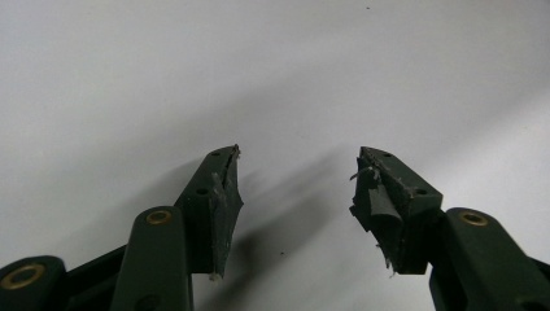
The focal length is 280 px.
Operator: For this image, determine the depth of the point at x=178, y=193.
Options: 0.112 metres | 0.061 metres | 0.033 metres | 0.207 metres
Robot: 0.112 metres
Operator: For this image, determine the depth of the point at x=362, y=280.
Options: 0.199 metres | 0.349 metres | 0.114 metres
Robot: 0.114 metres
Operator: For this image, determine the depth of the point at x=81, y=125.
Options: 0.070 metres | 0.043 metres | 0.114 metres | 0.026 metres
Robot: 0.114 metres
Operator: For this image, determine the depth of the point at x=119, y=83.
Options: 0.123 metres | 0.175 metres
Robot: 0.123 metres
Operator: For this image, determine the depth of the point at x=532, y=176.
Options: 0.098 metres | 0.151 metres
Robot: 0.151 metres
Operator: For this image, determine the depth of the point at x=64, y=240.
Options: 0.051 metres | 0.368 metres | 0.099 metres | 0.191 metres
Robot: 0.099 metres
